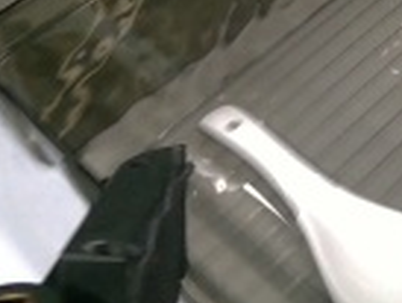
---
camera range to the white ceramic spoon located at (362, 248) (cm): 19.7
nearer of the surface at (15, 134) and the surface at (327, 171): surface at (327, 171)
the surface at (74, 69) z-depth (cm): 24.7
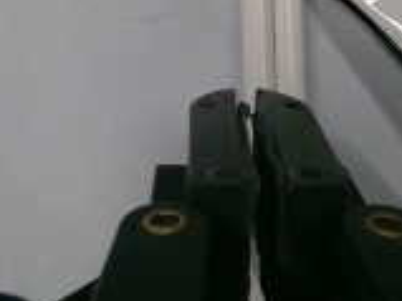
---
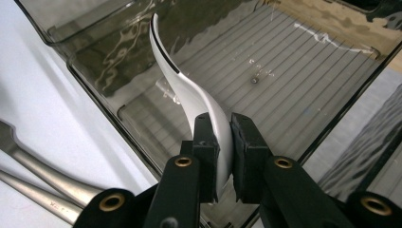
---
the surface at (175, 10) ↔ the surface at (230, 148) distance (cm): 15.8
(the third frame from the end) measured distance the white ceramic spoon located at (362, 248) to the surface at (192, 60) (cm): 11.9
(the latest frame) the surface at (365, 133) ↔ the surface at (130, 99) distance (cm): 21.9
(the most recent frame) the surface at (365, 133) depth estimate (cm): 17.4
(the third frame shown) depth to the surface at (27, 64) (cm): 25.0
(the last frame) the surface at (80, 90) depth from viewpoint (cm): 22.5
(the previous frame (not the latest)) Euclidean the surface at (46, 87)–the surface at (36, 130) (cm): 1.1
